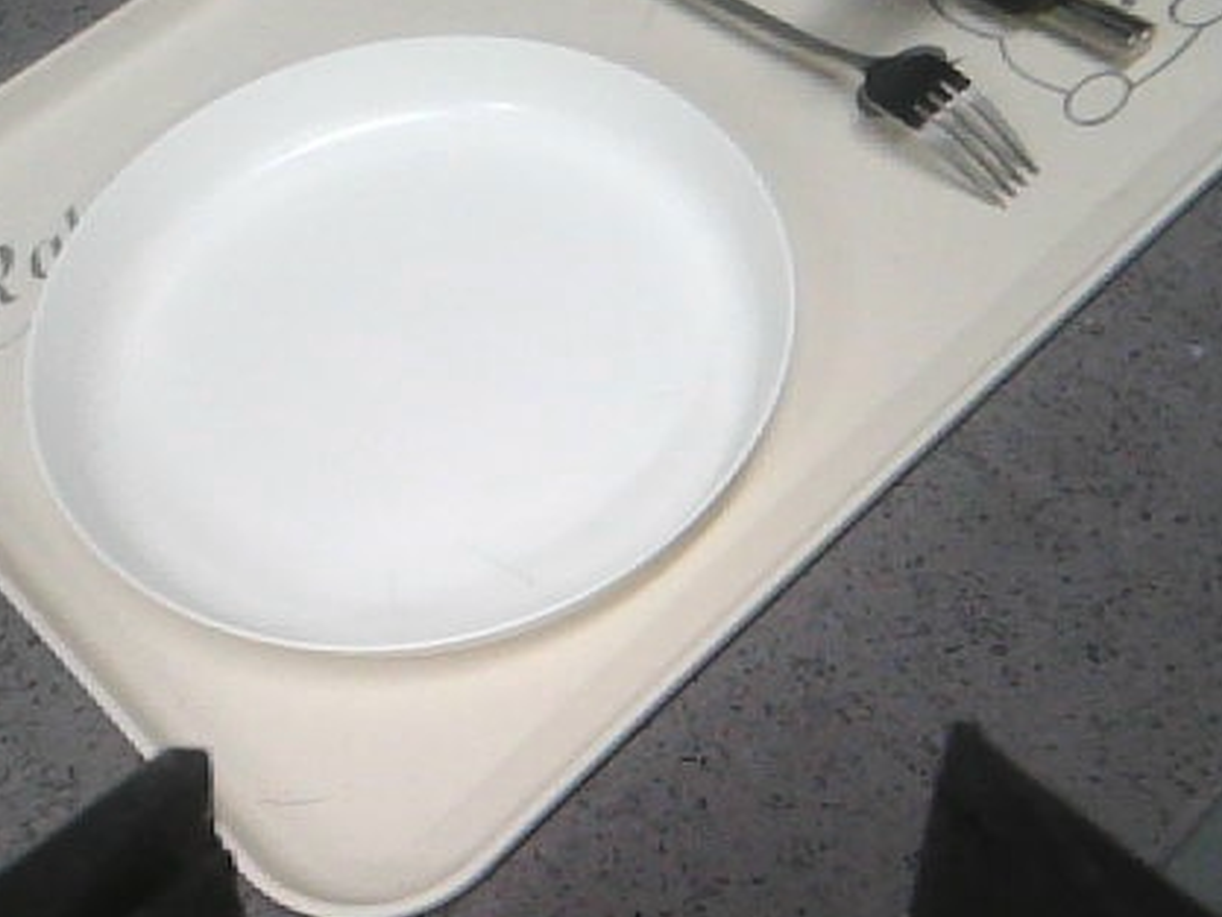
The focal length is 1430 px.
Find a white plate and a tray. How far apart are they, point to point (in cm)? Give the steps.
White plate: pixel (408, 344), depth ≈ 36.4 cm
Tray: pixel (376, 780), depth ≈ 30.5 cm
Offset across the image ≈ 10.0 cm
Depth offset = 36.4 - 30.5 = 5.9 cm
Straight-line distance = √(offset across the image² + depth offset²) = √(10.0² + 5.9²) = 11.6 cm
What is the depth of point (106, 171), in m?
0.41
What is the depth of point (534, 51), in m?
0.39
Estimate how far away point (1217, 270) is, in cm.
35.3
